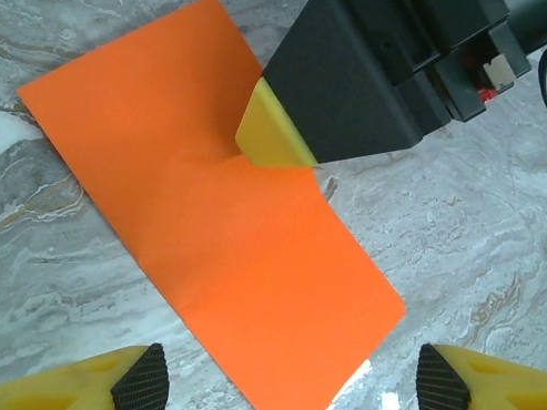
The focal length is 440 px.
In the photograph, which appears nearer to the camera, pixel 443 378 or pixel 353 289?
pixel 443 378

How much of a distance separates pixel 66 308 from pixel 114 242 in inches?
1.25

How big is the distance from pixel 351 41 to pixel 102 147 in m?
0.116

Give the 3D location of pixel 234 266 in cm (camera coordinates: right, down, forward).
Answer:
(-1.8, 2.9, 20.3)

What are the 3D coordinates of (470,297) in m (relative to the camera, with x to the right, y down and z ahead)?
(0.117, 0.055, 0.254)

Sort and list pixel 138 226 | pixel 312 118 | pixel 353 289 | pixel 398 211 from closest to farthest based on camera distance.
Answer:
1. pixel 312 118
2. pixel 138 226
3. pixel 353 289
4. pixel 398 211

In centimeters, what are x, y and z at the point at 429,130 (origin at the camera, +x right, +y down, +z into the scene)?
(5.3, -2.5, 14.5)

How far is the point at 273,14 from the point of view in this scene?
0.811ft

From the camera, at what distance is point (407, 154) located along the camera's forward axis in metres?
0.261

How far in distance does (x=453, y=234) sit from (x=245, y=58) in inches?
6.25

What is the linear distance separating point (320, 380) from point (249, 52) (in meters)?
0.169

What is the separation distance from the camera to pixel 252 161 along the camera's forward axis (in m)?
0.178

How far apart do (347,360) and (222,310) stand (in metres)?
0.069

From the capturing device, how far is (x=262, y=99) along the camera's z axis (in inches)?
5.90

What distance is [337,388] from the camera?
8.19 inches

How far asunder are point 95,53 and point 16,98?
1.52 inches

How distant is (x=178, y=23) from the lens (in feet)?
0.709

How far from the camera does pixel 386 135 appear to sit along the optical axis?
0.141 metres

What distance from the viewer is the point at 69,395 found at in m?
0.069

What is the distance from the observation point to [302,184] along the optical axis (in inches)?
8.94

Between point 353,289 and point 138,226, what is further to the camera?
point 353,289

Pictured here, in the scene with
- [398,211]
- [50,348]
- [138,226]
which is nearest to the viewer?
[50,348]
